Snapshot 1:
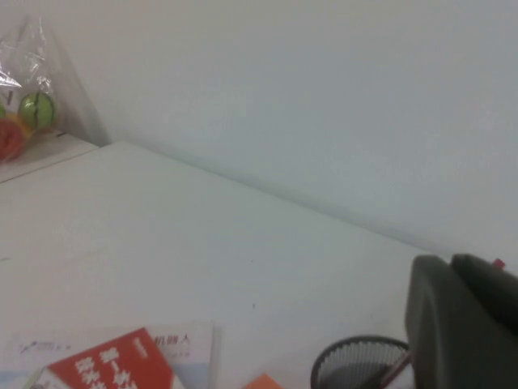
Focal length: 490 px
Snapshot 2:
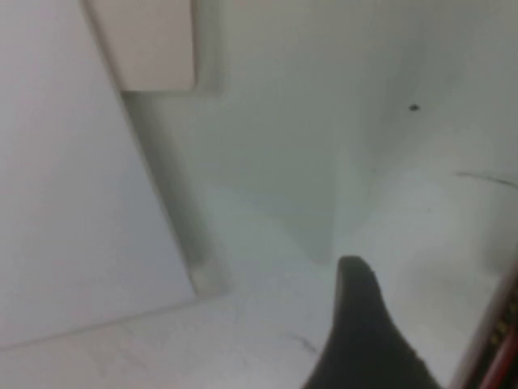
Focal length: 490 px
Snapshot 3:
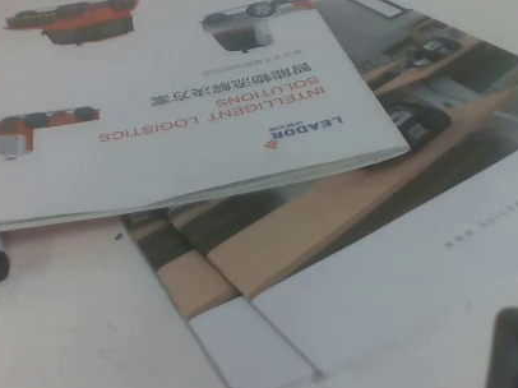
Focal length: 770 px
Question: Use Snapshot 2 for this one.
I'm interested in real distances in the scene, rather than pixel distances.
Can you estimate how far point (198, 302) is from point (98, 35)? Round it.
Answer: About 3 inches apart.

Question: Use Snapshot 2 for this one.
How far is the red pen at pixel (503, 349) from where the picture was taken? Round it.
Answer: It's about 6 inches away.

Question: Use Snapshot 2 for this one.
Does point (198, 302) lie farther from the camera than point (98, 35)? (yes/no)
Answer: Yes.

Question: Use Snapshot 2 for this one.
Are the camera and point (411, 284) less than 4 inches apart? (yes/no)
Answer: No.

